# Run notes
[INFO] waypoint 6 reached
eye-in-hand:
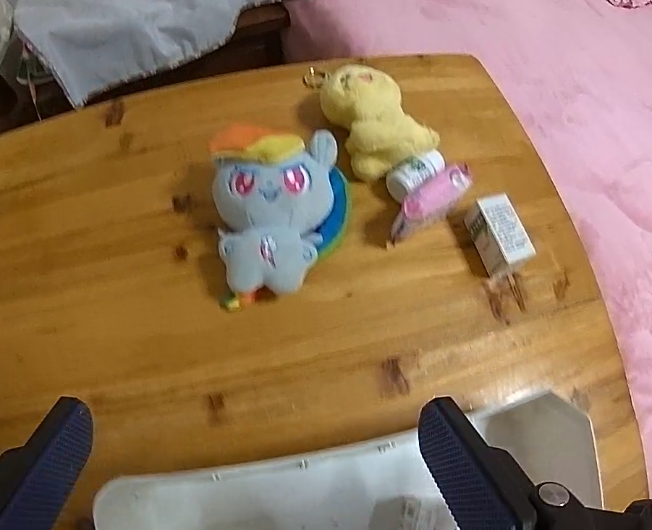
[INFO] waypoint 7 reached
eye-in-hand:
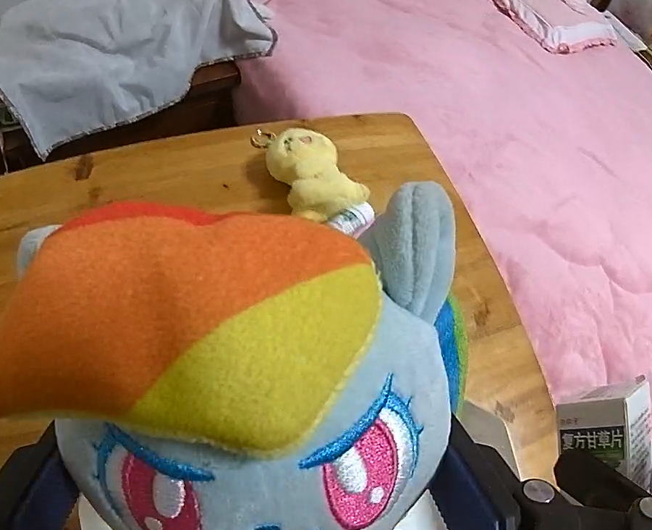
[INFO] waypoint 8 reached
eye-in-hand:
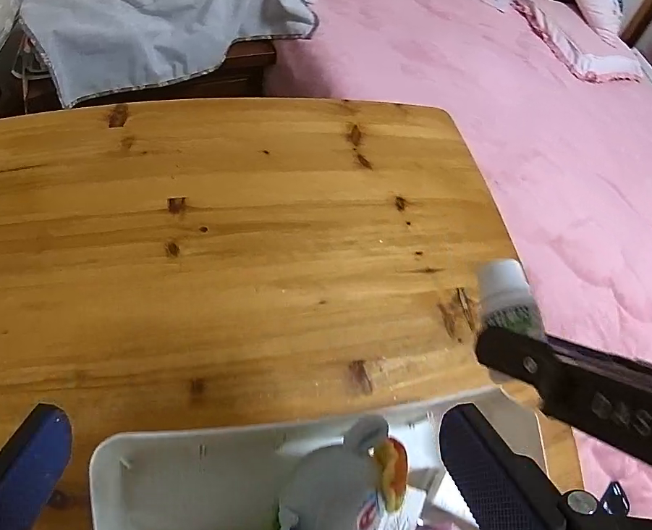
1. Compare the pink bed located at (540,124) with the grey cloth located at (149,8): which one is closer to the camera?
The grey cloth
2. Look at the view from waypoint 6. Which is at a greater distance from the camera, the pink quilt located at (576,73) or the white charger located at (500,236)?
The pink quilt
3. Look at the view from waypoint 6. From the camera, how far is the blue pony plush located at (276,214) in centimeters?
31.3 centimeters
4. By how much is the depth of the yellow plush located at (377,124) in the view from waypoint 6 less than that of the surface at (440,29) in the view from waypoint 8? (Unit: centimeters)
59.2 centimeters
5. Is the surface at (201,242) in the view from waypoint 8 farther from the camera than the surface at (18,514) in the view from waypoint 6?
Yes
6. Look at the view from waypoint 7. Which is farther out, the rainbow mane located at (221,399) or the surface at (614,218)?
The surface at (614,218)
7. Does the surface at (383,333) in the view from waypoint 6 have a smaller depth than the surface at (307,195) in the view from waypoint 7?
Yes
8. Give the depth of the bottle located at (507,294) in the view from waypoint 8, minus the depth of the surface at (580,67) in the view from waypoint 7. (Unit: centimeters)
-96.4 centimeters
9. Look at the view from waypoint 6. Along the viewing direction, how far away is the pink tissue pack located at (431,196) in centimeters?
34.6 centimeters
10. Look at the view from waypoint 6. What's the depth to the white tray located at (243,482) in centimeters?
28.6 centimeters
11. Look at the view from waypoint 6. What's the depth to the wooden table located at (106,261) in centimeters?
34.5 centimeters
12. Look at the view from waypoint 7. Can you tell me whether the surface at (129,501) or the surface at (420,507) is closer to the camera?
The surface at (129,501)
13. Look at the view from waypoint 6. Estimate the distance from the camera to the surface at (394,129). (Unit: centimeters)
35.6 centimeters
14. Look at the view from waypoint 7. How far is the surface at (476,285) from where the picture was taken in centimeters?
47.1 centimeters
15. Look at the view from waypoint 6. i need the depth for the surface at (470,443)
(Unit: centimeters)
9.1 centimeters
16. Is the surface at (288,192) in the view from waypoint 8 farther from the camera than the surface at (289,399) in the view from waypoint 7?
Yes
